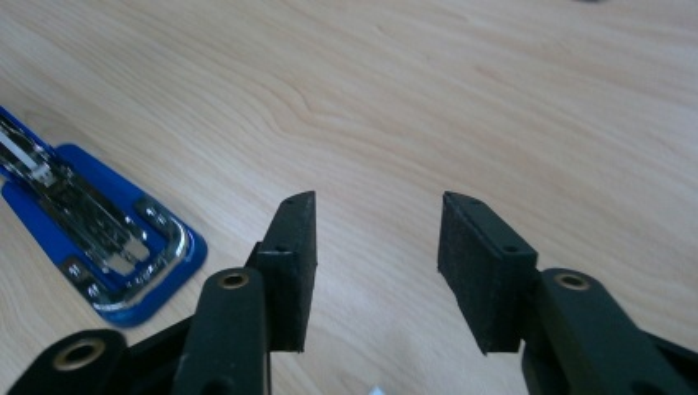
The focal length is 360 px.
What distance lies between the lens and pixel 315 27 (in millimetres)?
305

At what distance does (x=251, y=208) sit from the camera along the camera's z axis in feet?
0.679

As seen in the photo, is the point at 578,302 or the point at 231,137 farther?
the point at 231,137

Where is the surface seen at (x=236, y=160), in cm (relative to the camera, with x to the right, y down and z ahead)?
(-7.1, -2.3, 22.7)

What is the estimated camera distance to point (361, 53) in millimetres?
281

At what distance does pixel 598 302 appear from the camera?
0.200 feet

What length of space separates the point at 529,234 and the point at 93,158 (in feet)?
0.850

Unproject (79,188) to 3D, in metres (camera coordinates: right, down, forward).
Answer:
(-0.140, -0.005, 0.185)

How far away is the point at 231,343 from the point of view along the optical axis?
54 mm

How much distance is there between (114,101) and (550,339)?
308 millimetres

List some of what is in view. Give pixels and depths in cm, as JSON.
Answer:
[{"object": "stapler", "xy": [99, 239], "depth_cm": 16.7}]

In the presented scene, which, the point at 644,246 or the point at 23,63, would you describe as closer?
the point at 644,246

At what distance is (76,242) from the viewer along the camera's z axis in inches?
6.76

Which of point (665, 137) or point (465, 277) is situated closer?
point (465, 277)

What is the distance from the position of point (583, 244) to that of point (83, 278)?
0.251 metres

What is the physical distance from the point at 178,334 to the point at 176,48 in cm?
29.9

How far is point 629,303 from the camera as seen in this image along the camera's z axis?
0.550 feet

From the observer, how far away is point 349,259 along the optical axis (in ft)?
0.612
